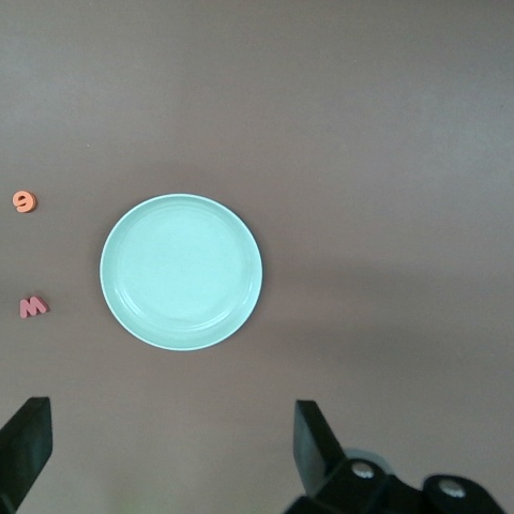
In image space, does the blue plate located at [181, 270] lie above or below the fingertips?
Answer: Above.
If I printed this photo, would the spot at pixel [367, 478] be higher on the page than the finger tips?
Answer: No.
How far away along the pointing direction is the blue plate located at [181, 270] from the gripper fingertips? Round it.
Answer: 37 cm.
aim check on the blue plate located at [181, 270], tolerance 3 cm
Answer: Yes.
